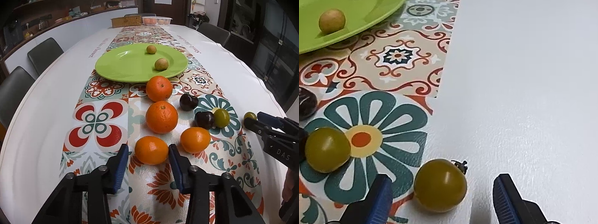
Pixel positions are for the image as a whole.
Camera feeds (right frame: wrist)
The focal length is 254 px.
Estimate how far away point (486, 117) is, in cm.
17.4
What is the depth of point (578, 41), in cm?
24.2
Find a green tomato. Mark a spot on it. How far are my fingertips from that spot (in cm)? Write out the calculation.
Where the fingertips would meet: pixel (444, 181), depth ~ 12.9 cm
Green tomato: pixel (440, 185), depth ~ 11.9 cm
Ahead = object depth - fingertip depth = 11.9 - 12.9 = -1.0 cm
Right of the fingertips ~ -0.2 cm
Down from the fingertips ~ -0.1 cm
Total distance = sqrt(ahead**2 + right**2 + down**2) = sqrt((-1.0)**2 + (-0.2)**2 + (-0.1)**2) = 1.0 cm
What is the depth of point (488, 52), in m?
0.22
